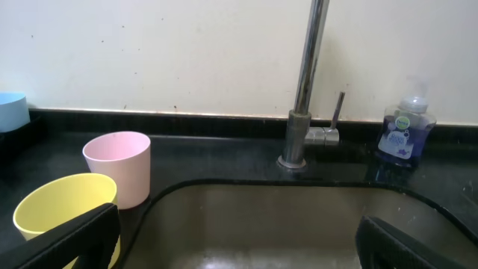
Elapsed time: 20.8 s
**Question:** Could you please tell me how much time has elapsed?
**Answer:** The elapsed time is 20.8 seconds.

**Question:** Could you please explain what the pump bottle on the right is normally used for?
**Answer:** It is normally used for dispensing liquid soap to wash hands.

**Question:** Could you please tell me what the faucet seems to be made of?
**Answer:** Shiny metal

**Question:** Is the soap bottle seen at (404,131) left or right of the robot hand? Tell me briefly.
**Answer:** Confirmed: right.

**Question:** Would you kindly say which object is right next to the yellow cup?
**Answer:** The pink cup is right next to the yellow cup.

